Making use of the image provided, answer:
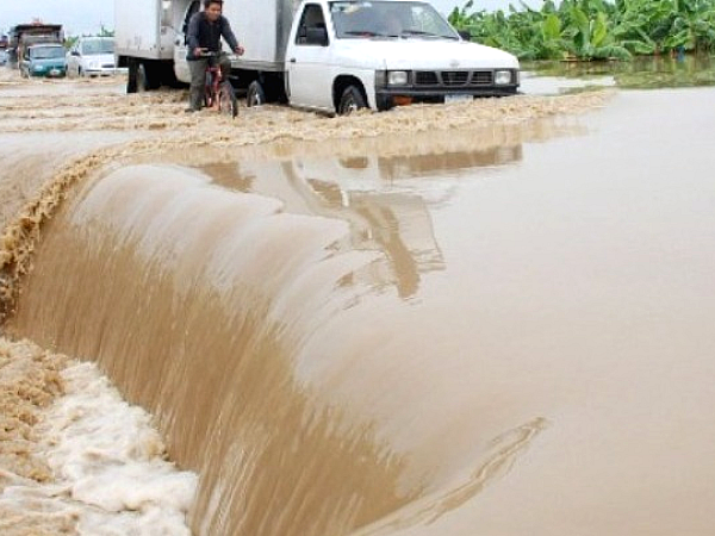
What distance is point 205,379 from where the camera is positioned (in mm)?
5800

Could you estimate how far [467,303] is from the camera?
4.88 m

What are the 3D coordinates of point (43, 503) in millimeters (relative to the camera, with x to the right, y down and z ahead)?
(-1366, 1024, 5702)

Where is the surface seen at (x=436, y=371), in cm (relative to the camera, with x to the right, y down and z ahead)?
(25, 33, 415)

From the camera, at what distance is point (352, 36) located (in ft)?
47.1

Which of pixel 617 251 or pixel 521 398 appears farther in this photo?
pixel 617 251

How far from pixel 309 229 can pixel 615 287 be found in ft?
6.15

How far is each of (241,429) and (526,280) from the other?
1.26m

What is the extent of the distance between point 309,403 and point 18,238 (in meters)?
5.96

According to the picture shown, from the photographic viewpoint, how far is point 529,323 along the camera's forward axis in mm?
4548

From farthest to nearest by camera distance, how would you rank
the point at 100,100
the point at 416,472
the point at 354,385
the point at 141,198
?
the point at 100,100, the point at 141,198, the point at 354,385, the point at 416,472

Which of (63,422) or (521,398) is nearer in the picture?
(521,398)

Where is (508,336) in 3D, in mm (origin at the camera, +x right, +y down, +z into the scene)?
(508, 231, 4408)

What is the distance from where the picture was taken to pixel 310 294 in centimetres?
538

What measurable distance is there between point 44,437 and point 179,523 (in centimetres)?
172

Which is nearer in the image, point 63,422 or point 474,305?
point 474,305

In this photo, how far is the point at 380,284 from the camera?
5226 millimetres

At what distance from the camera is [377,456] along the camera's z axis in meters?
3.82

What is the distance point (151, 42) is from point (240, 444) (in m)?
18.9

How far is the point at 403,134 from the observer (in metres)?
11.4

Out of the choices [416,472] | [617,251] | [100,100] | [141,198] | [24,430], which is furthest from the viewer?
[100,100]

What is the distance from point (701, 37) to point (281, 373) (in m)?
27.6

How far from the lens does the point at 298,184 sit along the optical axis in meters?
8.36
